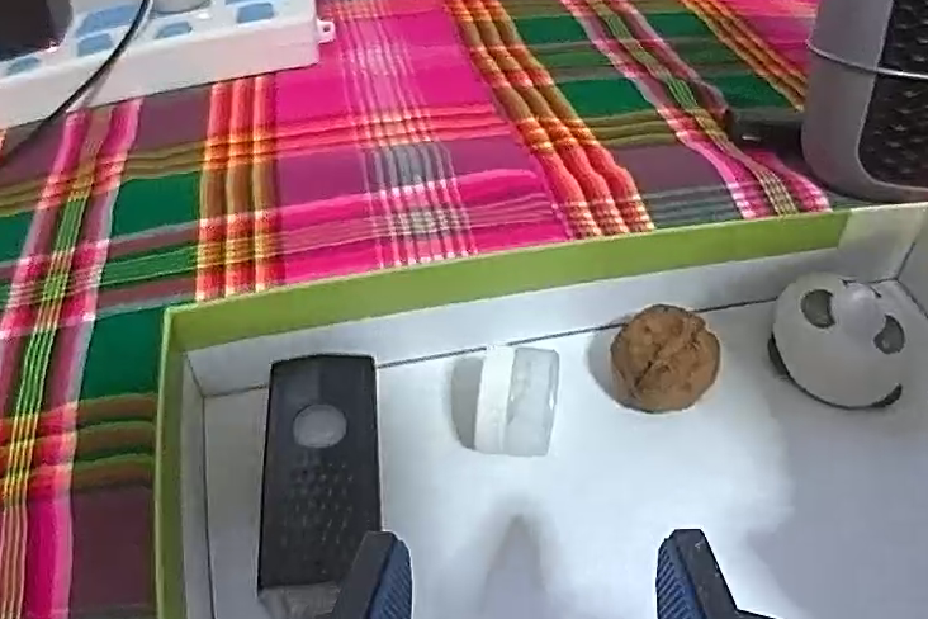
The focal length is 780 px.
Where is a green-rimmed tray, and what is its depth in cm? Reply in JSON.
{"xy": [180, 506], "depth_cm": 15.9}
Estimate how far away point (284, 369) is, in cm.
18.8
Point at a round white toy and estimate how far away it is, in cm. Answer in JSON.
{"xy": [838, 322], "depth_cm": 21.6}
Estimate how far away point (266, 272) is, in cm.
24.6
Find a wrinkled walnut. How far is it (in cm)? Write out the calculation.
Location: (667, 357)
Edges: (607, 358), (720, 358)
Size in pixels = 720 - 607 = 113 px
True size: about 3.0 cm
Depth = focal length * true size / size in pixels = 780 * 3.0 / 113 = 20.7 cm
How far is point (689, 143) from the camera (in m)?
0.314
